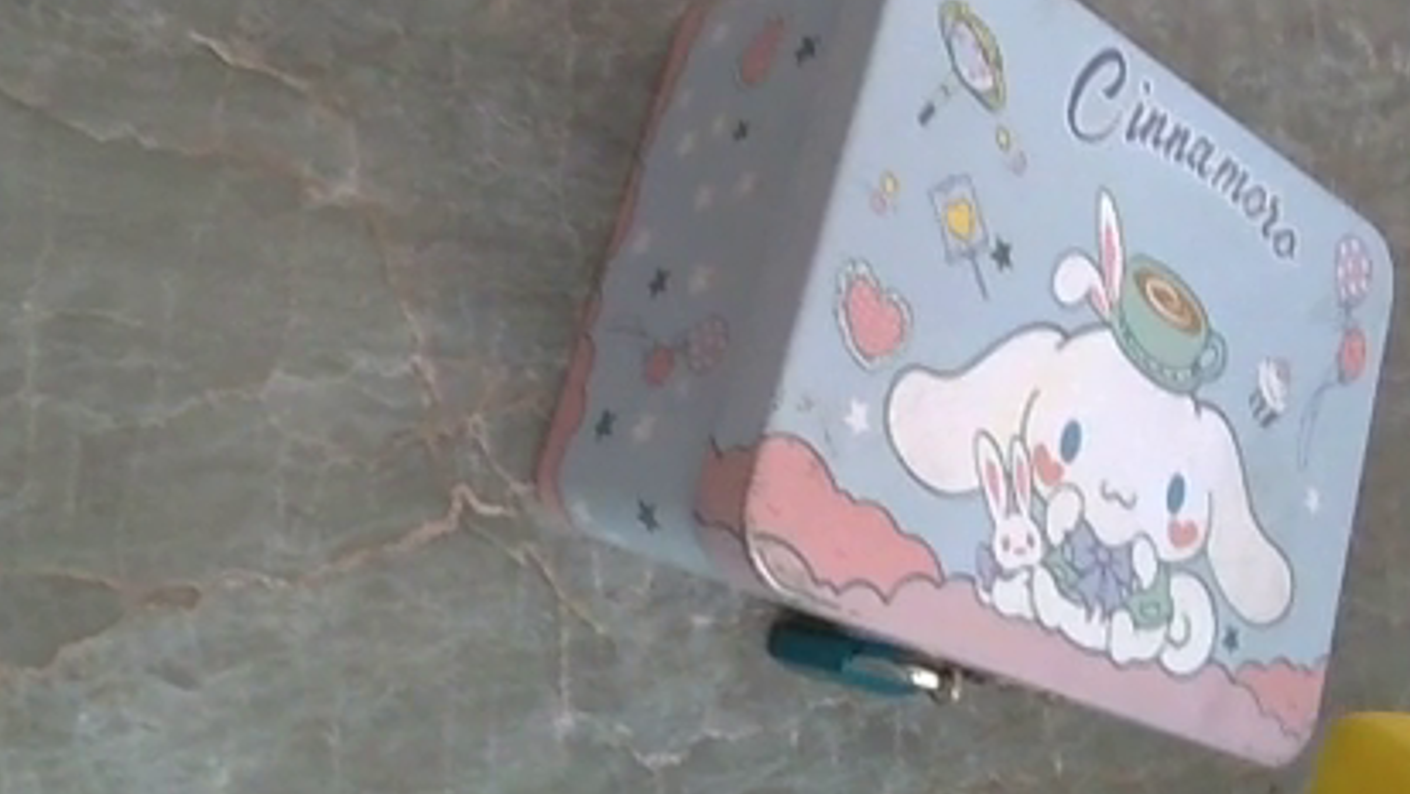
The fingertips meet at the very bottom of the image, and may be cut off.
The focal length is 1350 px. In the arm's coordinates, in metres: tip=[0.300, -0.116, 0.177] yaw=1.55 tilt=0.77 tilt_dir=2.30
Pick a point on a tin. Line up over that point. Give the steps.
Tin: pixel (1045, 378)
Spot straight below the gripper: (81, 524)
Offset right in the image: about 0.158 m
Offset up in the image: about 0.022 m
Image right, in the arm's axes = (cos(yaw), sin(yaw)) = (cos(1.55), sin(1.55)) = (0.021, 1.000)
Image up, in the arm's axes = (-sin(yaw), cos(yaw)) = (-1.000, 0.021)
Move = offset right * image right + offset up * image up = 0.158 * (0.021, 1.000) + 0.022 * (-1.000, 0.021) = (-0.019, 0.158) m
Goal = tip + move = (0.300, -0.116) + (-0.019, 0.158) = (0.281, 0.042) m
Distance to move = sqrt((-0.019)^2 + 0.158^2) = 0.159 m
Lined up already (within 0.02 m)? 0.159 >= 0.02, so no
